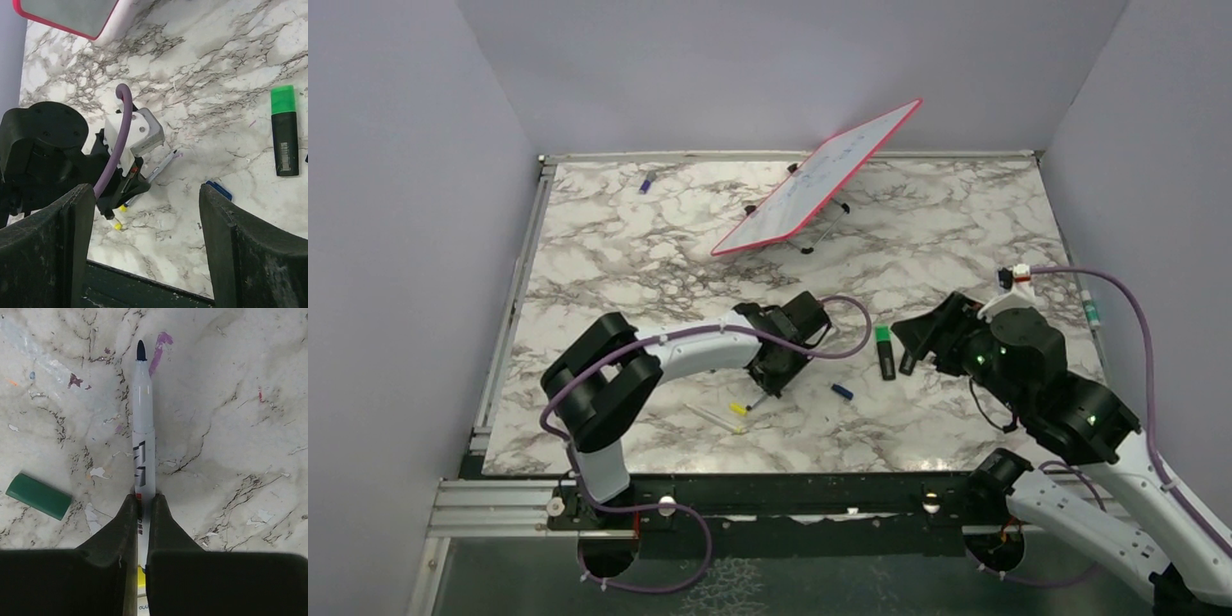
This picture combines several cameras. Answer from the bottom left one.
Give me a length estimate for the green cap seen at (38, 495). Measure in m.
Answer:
0.030 meters
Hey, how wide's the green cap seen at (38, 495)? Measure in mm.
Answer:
14 millimeters
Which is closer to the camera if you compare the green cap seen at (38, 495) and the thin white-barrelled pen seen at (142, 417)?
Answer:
the thin white-barrelled pen
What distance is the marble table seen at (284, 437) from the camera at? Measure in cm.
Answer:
12.9 centimeters
